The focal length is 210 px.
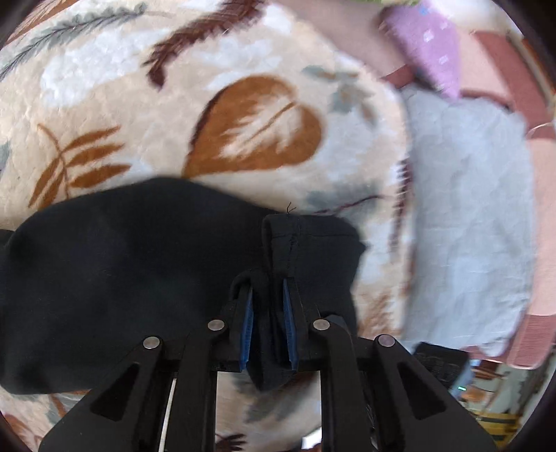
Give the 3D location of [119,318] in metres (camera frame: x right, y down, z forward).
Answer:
(-0.101, 0.062, 0.110)

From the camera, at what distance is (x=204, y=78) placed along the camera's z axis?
15.7cm

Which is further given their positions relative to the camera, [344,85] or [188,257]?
[344,85]

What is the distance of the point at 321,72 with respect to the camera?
0.243 metres

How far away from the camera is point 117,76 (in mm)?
113

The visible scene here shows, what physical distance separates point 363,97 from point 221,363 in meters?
0.403

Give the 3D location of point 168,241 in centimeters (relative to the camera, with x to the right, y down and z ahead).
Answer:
(-6.5, 0.9, 12.9)

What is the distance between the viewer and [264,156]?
18.9 centimetres

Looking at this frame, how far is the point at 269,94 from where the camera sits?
0.636 ft

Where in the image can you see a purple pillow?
[431,52]

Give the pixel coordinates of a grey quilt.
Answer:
(469, 209)

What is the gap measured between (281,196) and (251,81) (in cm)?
12.5

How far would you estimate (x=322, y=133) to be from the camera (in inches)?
9.11

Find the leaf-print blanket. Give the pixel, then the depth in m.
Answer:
[174,104], 0.144 m

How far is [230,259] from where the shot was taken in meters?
0.151

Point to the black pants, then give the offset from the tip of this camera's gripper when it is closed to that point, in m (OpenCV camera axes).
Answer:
(132, 278), offset (-0.088, -0.001, -0.013)

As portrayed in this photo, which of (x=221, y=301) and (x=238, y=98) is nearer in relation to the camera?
(x=221, y=301)

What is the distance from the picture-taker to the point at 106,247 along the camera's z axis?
10.6 cm

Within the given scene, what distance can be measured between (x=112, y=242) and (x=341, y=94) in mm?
329

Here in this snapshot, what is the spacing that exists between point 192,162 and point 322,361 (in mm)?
156

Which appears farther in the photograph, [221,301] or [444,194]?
[444,194]
